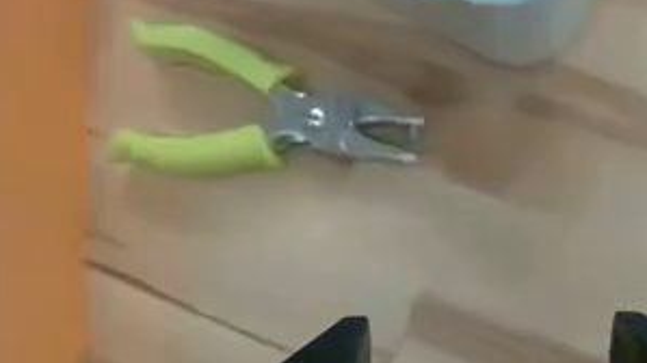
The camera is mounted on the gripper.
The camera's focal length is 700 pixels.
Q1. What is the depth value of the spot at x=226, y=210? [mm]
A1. 311

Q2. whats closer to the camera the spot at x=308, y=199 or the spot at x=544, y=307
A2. spot at x=544, y=307

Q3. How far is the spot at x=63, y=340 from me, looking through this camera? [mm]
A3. 319

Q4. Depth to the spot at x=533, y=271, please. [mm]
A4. 262

